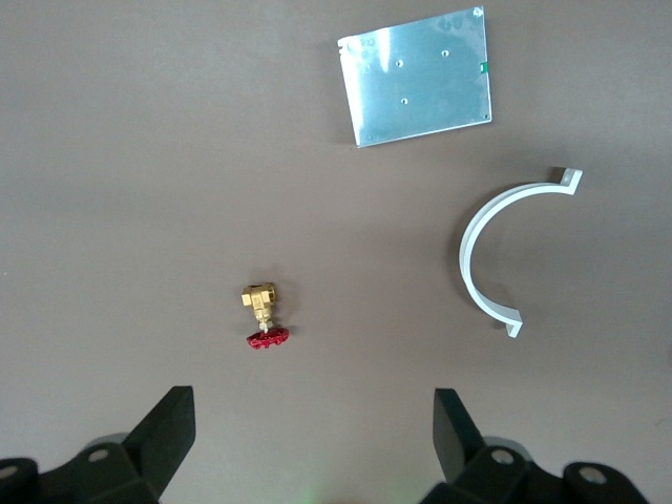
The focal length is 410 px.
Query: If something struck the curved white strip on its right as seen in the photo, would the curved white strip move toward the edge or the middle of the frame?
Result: the middle
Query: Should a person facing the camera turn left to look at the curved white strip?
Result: yes
